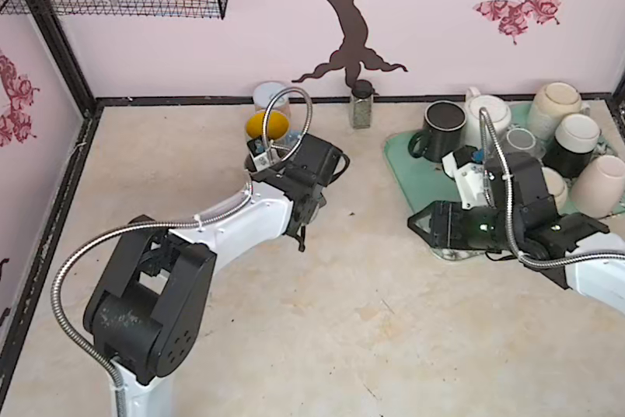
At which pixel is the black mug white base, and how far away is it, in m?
(576, 138), 1.034 m
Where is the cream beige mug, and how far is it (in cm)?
(556, 99), 110.6 cm
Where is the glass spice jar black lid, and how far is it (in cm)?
(362, 91), 112.9 cm
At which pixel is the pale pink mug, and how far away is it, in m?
(603, 186), 0.988 m
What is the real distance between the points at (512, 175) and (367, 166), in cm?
45.7
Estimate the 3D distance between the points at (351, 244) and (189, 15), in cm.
48.1
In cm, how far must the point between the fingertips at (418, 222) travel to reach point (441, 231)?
8.9
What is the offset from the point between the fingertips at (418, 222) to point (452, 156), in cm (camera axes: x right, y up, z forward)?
4.1, 10.2, -5.2
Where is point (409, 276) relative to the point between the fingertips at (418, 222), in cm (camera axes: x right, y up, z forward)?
0.0, -10.5, 10.3
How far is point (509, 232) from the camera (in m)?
0.669
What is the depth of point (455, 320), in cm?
92.2
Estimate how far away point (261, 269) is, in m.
0.978
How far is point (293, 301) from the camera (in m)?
0.943
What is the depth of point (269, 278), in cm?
96.7
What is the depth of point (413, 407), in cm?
83.8
